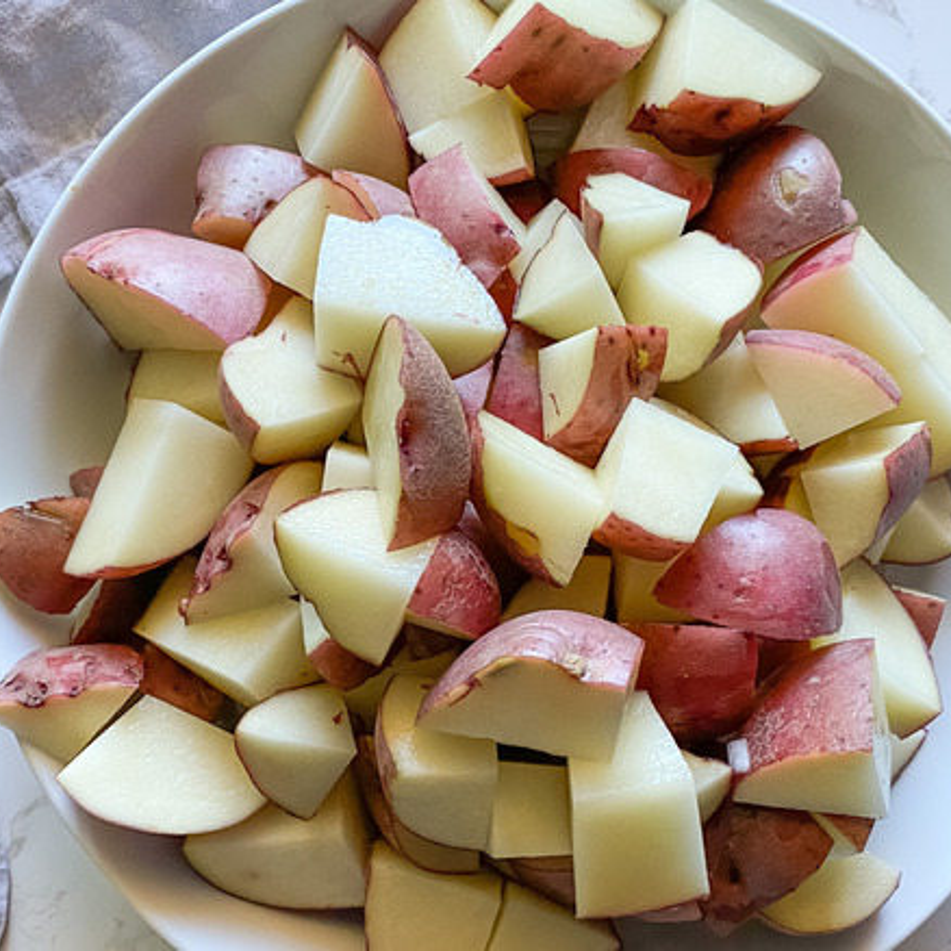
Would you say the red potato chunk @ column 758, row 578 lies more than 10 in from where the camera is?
Yes.

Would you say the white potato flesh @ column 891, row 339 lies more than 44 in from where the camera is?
No.

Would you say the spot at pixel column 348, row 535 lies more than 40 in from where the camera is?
No.

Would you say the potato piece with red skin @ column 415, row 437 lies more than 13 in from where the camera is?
Yes.

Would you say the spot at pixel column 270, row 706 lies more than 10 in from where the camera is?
Yes.

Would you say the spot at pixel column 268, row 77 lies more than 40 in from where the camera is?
No.

